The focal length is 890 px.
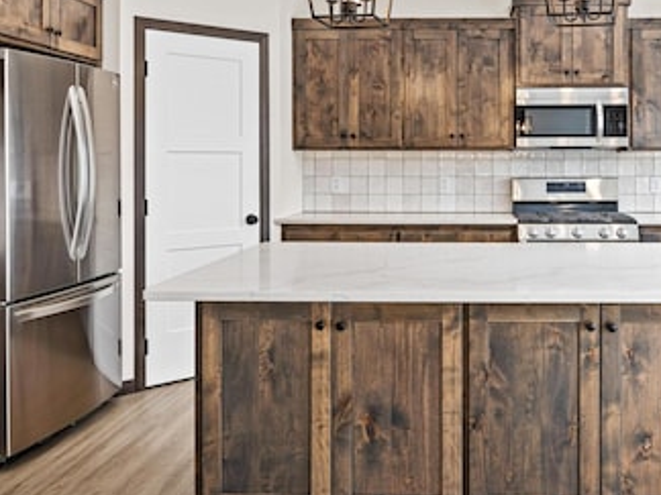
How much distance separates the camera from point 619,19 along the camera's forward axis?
18.4 ft

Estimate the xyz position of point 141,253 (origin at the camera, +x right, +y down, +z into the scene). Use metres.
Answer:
(-1.02, 0.04, 5.10)

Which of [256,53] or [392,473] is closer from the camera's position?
[392,473]

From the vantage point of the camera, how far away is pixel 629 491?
2.68m

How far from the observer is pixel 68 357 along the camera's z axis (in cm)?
424

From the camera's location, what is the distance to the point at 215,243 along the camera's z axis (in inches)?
212

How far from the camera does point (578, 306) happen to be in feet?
8.81

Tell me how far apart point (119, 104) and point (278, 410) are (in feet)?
8.36

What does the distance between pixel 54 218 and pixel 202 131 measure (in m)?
1.45

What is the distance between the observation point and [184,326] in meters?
5.30

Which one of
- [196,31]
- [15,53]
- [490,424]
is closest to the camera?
[490,424]

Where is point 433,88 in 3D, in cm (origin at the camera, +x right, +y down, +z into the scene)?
(69, -106, 589)

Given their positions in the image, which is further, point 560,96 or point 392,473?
point 560,96

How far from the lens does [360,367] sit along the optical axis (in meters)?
2.79

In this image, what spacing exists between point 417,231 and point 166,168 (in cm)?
156

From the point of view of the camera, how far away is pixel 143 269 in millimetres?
5116

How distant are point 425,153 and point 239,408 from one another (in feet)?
12.2

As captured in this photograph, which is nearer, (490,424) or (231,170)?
(490,424)

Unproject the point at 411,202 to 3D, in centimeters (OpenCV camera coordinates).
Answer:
(57, -32, 628)

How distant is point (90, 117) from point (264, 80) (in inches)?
56.7

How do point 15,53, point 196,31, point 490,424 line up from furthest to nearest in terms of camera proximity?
point 196,31, point 15,53, point 490,424

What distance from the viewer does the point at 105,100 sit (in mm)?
4567

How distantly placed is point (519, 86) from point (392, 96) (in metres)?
0.84
